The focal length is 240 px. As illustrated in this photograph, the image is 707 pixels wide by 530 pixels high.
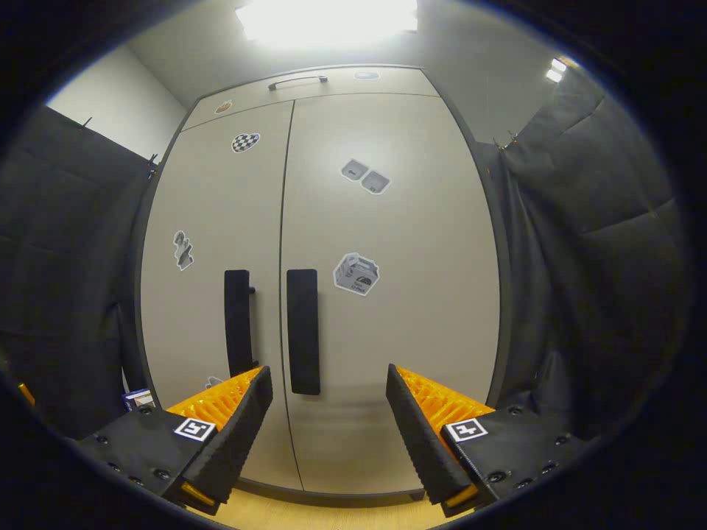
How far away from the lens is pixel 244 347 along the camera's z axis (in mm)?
208

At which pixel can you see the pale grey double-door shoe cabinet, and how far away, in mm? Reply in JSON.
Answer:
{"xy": [395, 221], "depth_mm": 251}

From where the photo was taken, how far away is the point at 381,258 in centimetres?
24.6

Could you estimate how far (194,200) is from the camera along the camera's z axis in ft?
0.907

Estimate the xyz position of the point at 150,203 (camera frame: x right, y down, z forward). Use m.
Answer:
(-0.350, -0.127, 0.286)

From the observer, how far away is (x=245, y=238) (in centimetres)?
26.1

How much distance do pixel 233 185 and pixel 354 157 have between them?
0.168m

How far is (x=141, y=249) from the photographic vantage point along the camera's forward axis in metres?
0.273

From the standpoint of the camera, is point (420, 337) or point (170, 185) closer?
point (420, 337)

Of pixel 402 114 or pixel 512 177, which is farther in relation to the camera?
pixel 512 177

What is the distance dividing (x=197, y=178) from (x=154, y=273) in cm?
18.1

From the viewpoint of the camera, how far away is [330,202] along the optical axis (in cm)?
26.0

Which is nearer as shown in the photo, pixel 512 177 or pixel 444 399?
pixel 444 399

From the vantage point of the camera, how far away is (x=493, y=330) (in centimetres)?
22.6

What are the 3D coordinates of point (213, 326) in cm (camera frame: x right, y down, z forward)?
(-17.2, 8.7, 24.7)

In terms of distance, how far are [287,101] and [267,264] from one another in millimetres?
325

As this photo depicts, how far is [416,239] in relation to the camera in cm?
24.7

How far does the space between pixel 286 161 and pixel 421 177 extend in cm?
17.4
